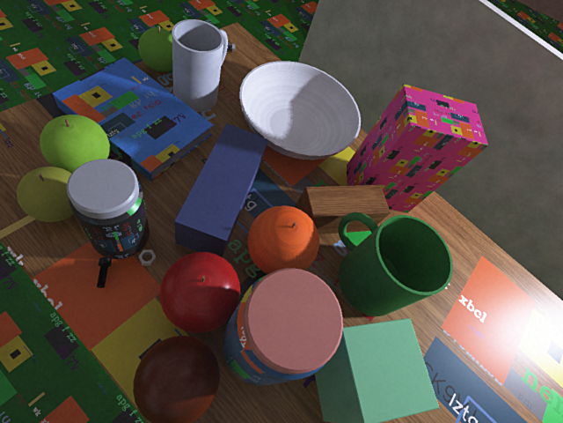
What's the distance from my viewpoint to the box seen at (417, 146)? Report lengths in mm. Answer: 393 mm
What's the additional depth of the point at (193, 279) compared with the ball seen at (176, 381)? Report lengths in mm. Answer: 43 mm
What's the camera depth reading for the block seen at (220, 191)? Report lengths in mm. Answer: 388 mm
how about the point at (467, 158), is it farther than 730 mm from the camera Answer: no
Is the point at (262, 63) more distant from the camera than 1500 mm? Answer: no
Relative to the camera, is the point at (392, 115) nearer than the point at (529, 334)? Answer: yes
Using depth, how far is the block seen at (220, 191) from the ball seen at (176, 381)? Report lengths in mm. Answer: 196 mm
